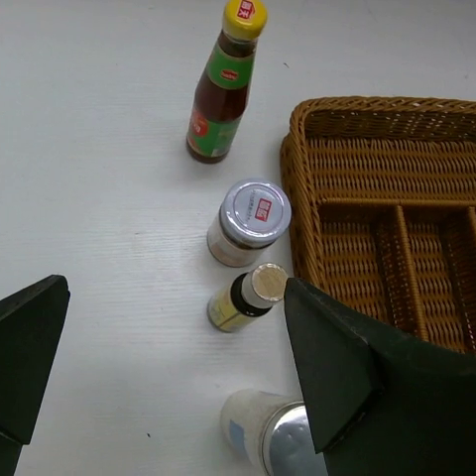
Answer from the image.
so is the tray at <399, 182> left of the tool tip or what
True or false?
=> false
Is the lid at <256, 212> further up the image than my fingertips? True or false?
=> true
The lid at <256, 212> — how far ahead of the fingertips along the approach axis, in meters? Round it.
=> 0.16
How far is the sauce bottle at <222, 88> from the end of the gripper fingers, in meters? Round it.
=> 0.25
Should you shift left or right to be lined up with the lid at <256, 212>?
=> right
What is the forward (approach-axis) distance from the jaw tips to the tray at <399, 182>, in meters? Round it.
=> 0.27
